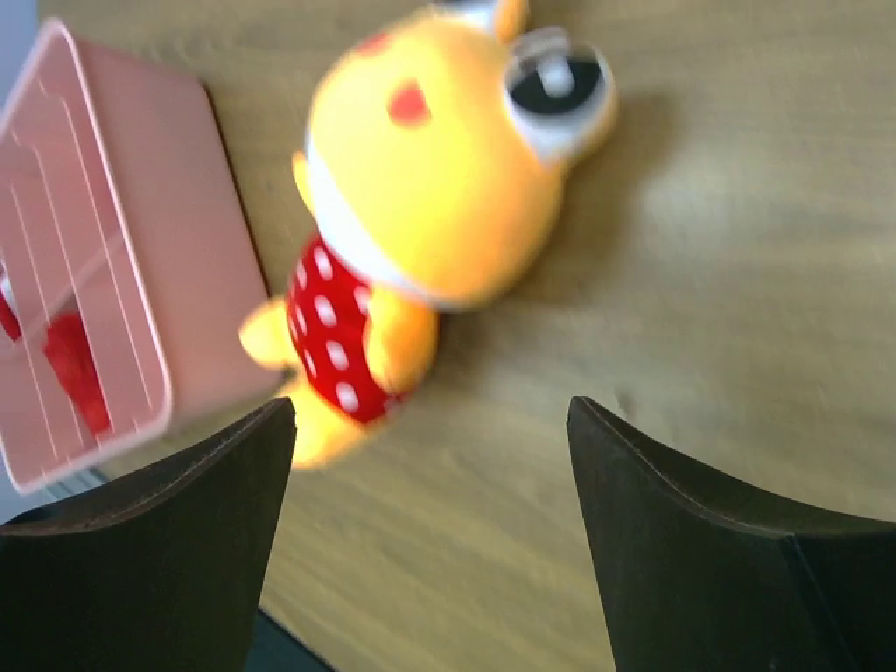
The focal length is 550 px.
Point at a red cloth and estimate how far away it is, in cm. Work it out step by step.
Pixel: (66, 350)
Endpoints: (57, 316), (88, 428)
Size in the image = sqrt((88 - 57)^2 + (428 - 316)^2) = 116 px
Physical size ≈ 8.0 cm
Depth = focal length * physical size / size in the image = 550 * 8.0 / 116 = 37.9 cm
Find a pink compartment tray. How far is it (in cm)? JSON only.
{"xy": [122, 224], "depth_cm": 28.2}
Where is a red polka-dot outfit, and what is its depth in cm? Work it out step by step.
Pixel: (328, 297)
Endpoints: (308, 245), (366, 424)
Size in the image = sqrt((366 - 308)^2 + (424 - 245)^2) = 188 px
Physical size ≈ 8.0 cm
Depth = focal length * physical size / size in the image = 550 * 8.0 / 188 = 23.4 cm
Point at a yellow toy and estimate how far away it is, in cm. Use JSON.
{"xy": [452, 125], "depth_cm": 16.6}
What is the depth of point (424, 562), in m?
0.30
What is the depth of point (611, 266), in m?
0.22
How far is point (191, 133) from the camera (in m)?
0.34
